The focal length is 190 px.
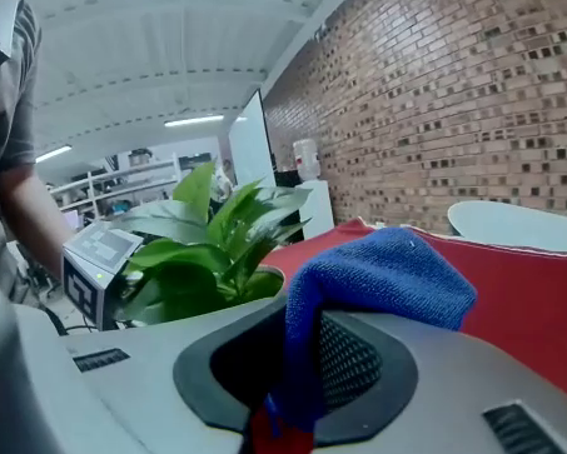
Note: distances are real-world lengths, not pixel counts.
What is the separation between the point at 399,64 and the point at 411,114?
452 millimetres

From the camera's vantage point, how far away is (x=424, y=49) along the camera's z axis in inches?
32.20

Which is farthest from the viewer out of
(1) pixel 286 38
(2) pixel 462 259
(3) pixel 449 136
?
(1) pixel 286 38

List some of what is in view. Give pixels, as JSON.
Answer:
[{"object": "cloth", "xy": [384, 277]}, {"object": "plant", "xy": [217, 239]}]

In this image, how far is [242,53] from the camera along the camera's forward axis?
8.516 feet

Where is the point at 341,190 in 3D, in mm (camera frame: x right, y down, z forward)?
(721, -449, 2270)

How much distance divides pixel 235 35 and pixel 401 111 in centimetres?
288.1

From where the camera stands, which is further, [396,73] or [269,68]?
[269,68]

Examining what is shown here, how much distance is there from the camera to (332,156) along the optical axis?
223.0 centimetres

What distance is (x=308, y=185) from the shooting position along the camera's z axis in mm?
2297

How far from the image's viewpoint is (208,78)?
3.05 m

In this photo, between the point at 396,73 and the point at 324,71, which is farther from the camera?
the point at 324,71

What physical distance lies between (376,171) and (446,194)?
0.72 meters

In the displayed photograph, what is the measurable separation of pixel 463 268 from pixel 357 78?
6.563ft

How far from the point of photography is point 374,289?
0.283ft

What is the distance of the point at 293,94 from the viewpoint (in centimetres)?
257.5

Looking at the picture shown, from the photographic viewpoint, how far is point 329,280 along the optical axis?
9.2 cm

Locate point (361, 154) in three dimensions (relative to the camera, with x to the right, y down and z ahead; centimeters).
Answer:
(81.6, -75.8, 179.8)
